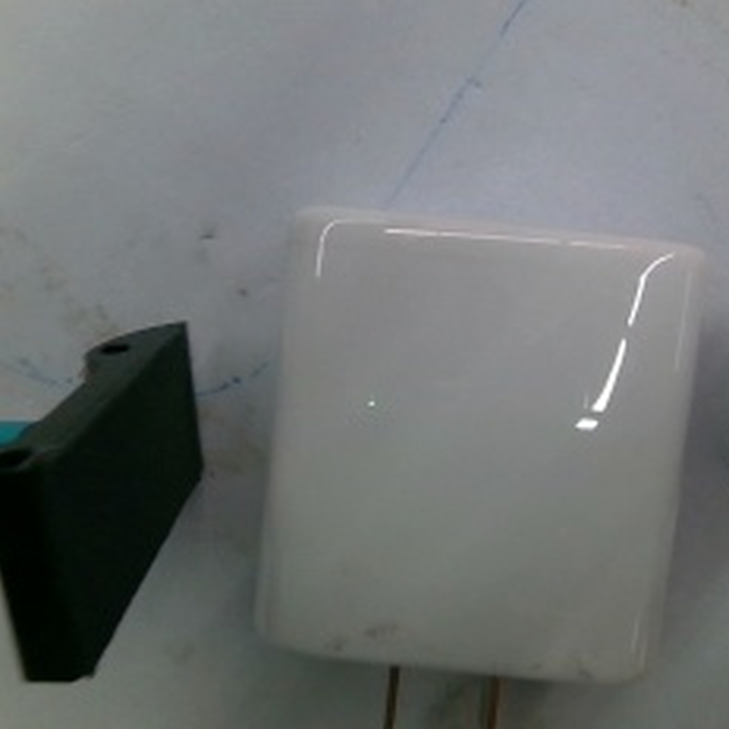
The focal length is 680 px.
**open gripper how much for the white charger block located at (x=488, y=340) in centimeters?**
4.5

